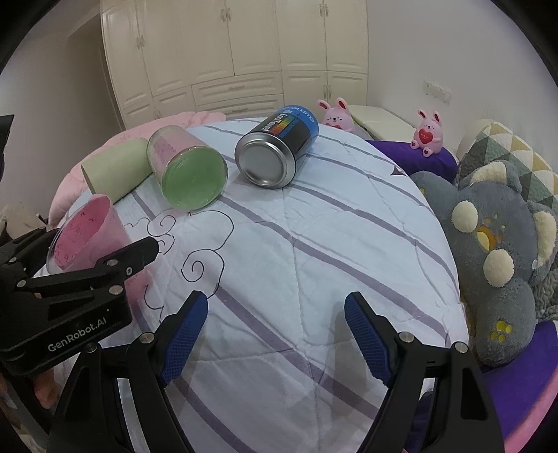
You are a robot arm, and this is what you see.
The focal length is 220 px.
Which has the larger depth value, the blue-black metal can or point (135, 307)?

The blue-black metal can is the farther one.

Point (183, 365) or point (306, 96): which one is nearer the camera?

Point (183, 365), it seems.

